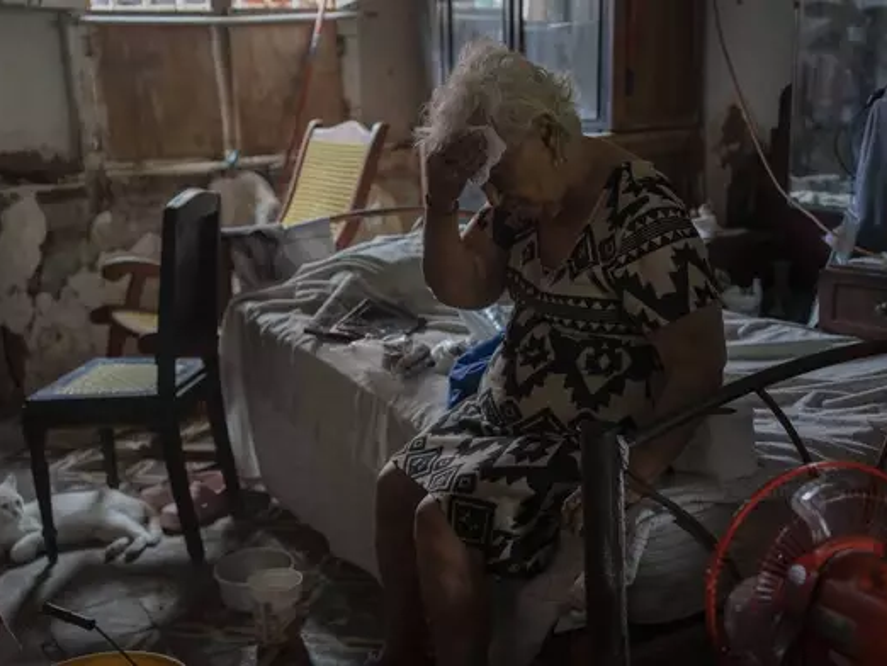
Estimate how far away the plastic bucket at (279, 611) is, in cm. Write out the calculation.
Opposite edges: (275, 568), (275, 644)
True size: about 15.1 cm
Size in pixels = 644 - 568 = 76 px
Focal length: about 990 px
Distance from the camera = focal length * true size / size in pixels = 990 * 15.1 / 76 = 196.7 cm
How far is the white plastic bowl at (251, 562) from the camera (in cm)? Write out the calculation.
Opposite edges: (213, 567), (293, 566)
True size: about 17.6 cm
Size in pixels = sqrt((293 - 213)^2 + (567 - 566)^2) = 80 px
Distance from the camera = focal length * true size / size in pixels = 990 * 17.6 / 80 = 217.8 cm
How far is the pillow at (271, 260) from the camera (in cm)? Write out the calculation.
Opposite edges: (230, 261), (334, 242)
True size: about 31.9 cm
Size in pixels = sqrt((334 - 230)^2 + (261 - 242)^2) = 106 px
Distance from the camera = focal length * true size / size in pixels = 990 * 31.9 / 106 = 297.9 cm
